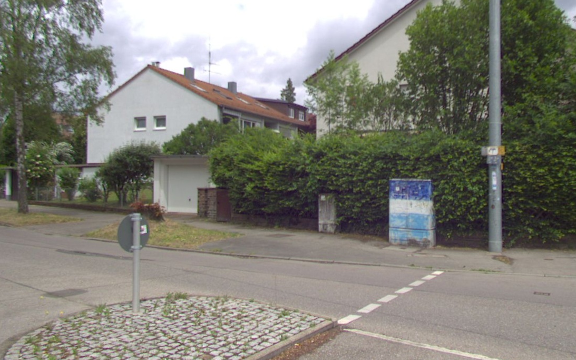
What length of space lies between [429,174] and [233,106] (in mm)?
30937

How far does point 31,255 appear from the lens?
1202 cm

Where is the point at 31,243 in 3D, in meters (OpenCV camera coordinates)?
(-6.94, 1.66, 14.84)

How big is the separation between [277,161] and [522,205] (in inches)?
292

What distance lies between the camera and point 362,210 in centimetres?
1440

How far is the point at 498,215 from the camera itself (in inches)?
474

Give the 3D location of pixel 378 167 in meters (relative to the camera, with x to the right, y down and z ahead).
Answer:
(2.42, -0.33, 13.82)

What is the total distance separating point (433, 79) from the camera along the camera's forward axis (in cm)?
1419

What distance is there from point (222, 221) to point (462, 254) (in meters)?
9.43

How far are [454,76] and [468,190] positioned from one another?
176 inches

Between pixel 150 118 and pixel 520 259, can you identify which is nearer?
pixel 520 259

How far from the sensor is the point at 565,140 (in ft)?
39.1

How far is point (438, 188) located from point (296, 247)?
384 cm

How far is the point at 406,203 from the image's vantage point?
13.2 m

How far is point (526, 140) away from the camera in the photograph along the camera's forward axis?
480 inches

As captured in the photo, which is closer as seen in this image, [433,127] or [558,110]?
[558,110]

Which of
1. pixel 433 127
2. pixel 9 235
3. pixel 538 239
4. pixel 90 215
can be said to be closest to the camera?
pixel 538 239

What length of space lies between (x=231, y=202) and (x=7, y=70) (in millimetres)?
11910

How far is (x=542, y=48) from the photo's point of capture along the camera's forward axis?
13089 millimetres

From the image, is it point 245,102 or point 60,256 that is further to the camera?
point 245,102

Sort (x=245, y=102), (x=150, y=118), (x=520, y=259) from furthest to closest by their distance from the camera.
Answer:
(x=245, y=102), (x=150, y=118), (x=520, y=259)

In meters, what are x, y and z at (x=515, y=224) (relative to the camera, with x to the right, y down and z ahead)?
(5.51, 1.04, 12.43)

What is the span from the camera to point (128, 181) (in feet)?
82.9
